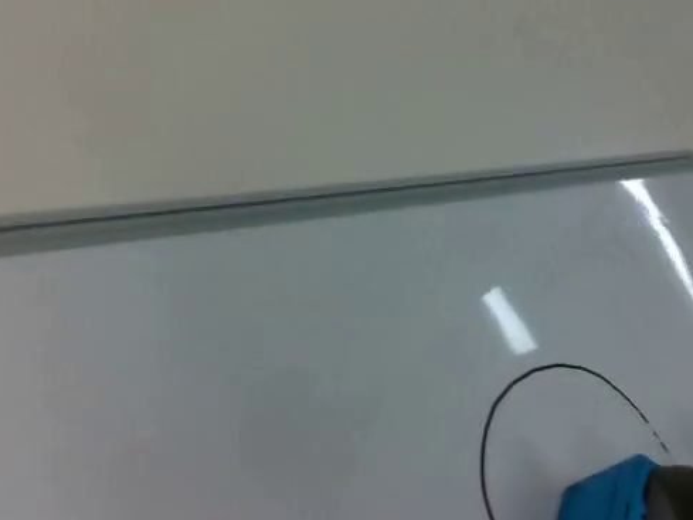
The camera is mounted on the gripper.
Input: please estimate depth for pixel x=43, y=288
(A) 32 centimetres (B) 20 centimetres (C) 52 centimetres
Output: A
Input: Find the distance between pixel x=577, y=364 and the camera.
(A) 44 centimetres (B) 85 centimetres (C) 163 centimetres
Output: A
Input: Can you estimate how far pixel x=597, y=465 is from pixel x=102, y=61?
(A) 10 centimetres (B) 17 centimetres (C) 30 centimetres (D) 52 centimetres
Output: C
Input: How far does pixel x=162, y=207 sit from pixel x=577, y=364?
(A) 22 centimetres (B) 36 centimetres (C) 14 centimetres
Output: A
Input: Depth to pixel x=102, y=61, please.
(A) 64 centimetres (B) 40 centimetres (C) 101 centimetres (D) 160 centimetres
Output: B
Input: Please estimate how far pixel x=43, y=288 lies from pixel x=455, y=340.
(A) 19 centimetres (B) 28 centimetres
Output: A
Input: Quick sanity check: pixel x=162, y=207 more than 70 centimetres out from the camera?
(A) No (B) Yes
Output: A
Input: Is pixel x=597, y=465 less than 20 centimetres from the camera?
(A) No (B) Yes
Output: A
